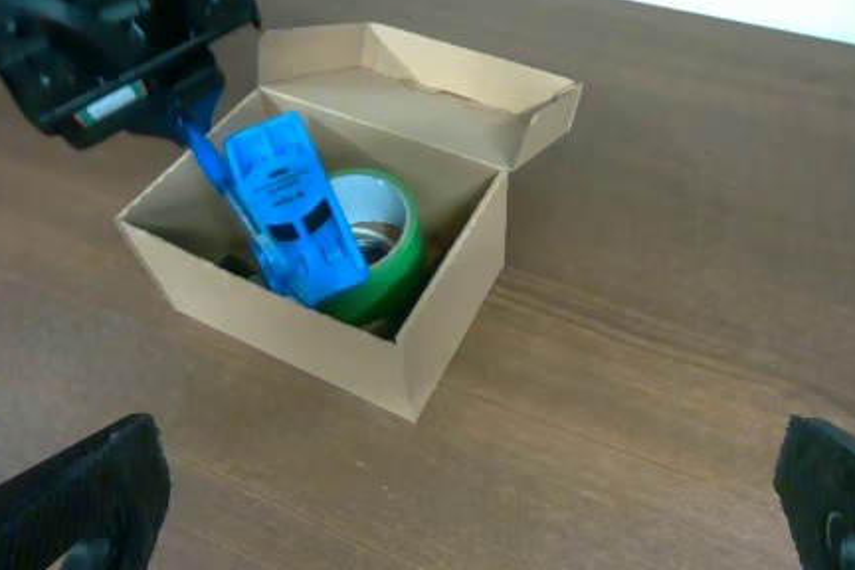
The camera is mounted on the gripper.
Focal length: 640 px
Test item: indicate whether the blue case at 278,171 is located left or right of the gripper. Left, judging by the image.
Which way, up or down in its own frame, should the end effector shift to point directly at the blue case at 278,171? Move down.
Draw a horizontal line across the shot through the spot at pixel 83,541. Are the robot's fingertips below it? No.
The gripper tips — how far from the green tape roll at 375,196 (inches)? That's about 13.7 in.
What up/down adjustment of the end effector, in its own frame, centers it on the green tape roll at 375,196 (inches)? It's 3.9 in down.
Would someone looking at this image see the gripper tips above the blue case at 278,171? No.
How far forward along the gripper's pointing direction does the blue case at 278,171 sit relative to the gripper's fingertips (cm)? Close to 29.7 cm.
